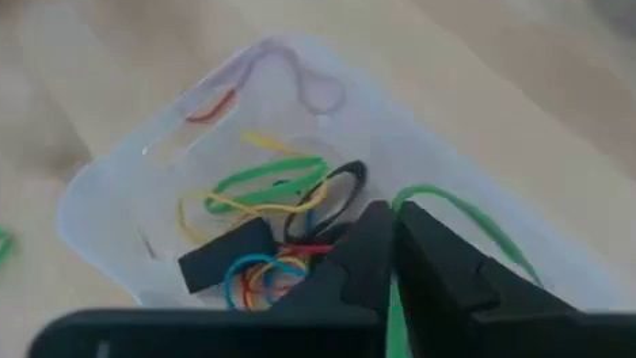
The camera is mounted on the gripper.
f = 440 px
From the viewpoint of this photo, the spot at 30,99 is 12.2 in away.
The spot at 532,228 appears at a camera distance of 9.3 in.
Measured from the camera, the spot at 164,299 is 9.8 in away.
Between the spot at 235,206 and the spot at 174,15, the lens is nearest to the spot at 235,206.
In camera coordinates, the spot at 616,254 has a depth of 8.9 in.
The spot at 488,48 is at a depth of 11.2 in.
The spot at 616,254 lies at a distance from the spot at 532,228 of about 1.8 in.
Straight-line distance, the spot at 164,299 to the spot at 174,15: 8.0 in.
